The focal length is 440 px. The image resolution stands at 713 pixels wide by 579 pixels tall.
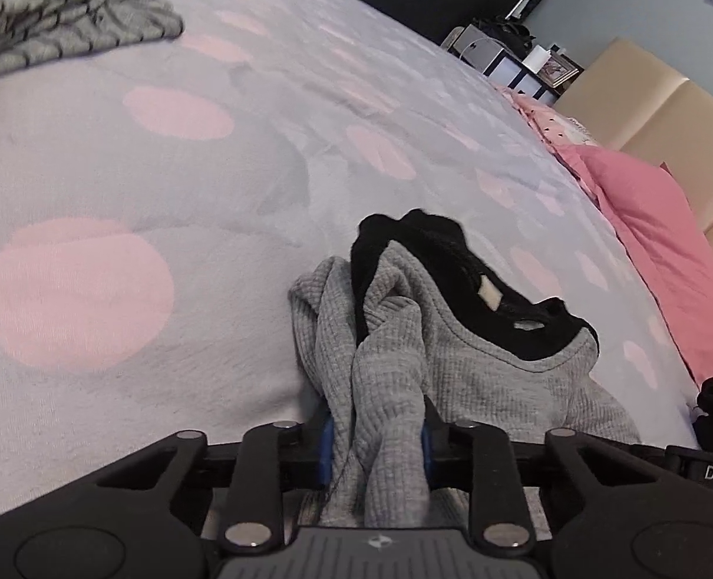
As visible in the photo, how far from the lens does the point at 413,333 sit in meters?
0.15

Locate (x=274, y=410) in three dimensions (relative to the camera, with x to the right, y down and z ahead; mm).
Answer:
(-29, 43, 150)

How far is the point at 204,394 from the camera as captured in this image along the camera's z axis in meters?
0.14

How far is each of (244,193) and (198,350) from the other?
0.337 ft

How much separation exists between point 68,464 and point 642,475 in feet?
0.47

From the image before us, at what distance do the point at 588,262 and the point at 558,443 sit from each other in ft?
1.70

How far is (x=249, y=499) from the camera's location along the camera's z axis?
0.07 m

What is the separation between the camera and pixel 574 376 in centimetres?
19.2

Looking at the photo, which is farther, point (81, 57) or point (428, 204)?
point (428, 204)

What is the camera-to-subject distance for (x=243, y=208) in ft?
0.70

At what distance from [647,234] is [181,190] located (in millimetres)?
932

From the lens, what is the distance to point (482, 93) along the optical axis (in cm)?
104.7

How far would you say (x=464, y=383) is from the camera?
0.17m

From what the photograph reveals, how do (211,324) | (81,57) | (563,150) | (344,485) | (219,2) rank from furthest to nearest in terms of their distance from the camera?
(563,150), (219,2), (81,57), (211,324), (344,485)

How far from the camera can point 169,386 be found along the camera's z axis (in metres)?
0.13

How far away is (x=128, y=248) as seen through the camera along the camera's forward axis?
15.7cm

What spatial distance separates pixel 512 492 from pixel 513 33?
2.32 m

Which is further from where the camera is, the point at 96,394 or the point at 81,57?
the point at 81,57

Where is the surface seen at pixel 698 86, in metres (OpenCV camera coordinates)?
(1.122, -0.692, 1.009)

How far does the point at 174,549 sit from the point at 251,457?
0.03 m

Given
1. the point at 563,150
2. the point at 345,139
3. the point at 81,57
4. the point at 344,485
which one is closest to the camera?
the point at 344,485

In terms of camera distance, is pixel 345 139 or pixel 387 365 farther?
pixel 345 139

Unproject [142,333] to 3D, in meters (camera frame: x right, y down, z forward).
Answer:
(-0.074, 0.015, 0.139)
